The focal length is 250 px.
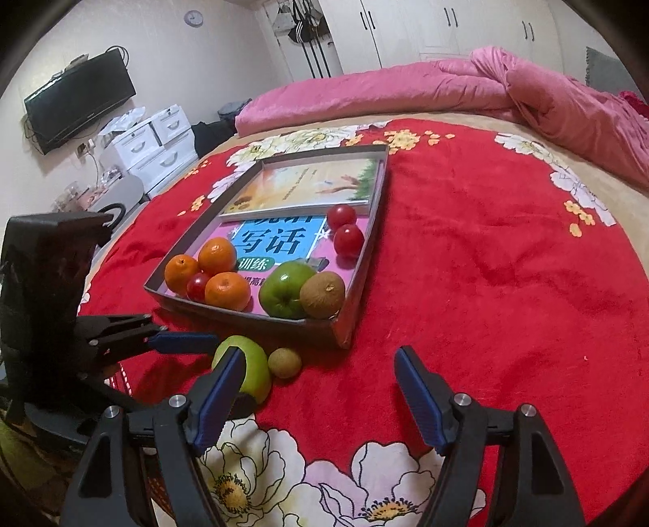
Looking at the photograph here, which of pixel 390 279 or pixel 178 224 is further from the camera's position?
pixel 178 224

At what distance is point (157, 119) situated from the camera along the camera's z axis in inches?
40.23

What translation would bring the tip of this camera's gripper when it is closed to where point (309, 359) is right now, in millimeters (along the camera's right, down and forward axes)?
(-9, 16, 36)

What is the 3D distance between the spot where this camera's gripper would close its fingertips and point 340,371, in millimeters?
33

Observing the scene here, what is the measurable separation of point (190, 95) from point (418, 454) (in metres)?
2.509

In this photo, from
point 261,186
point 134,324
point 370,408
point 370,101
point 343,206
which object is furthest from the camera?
point 370,101

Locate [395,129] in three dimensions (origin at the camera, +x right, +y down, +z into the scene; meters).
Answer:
(0.141, -0.297, 0.398)

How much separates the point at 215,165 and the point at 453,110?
2.161 feet

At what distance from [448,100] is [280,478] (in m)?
0.799

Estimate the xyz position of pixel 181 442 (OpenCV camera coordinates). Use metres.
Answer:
(-0.040, 0.045, 0.052)

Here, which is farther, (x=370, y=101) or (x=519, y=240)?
(x=370, y=101)

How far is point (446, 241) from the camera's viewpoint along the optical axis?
0.641 ft

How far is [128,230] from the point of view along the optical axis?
17.64 inches

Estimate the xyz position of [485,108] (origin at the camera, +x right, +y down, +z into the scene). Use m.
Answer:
(0.458, -0.490, 0.450)

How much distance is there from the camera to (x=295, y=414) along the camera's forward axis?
0.142 m

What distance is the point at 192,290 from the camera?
204mm

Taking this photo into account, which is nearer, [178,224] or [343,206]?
[343,206]

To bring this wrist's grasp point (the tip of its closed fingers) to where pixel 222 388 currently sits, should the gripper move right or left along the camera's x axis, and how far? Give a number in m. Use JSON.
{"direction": "left", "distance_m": 0.039}

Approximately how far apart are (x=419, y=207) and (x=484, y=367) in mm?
171

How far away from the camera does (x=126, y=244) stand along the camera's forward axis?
39.1 cm

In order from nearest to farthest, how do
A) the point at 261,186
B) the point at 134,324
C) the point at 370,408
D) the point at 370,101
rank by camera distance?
the point at 370,408 < the point at 134,324 < the point at 261,186 < the point at 370,101

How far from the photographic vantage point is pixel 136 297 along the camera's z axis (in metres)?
0.268

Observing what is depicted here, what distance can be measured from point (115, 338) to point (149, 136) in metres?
1.562

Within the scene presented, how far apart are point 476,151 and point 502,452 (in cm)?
37.3

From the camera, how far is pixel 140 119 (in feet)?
3.101

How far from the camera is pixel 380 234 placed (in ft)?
0.737

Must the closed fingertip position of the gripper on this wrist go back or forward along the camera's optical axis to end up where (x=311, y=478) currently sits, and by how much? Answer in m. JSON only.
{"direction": "back", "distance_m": 0.020}
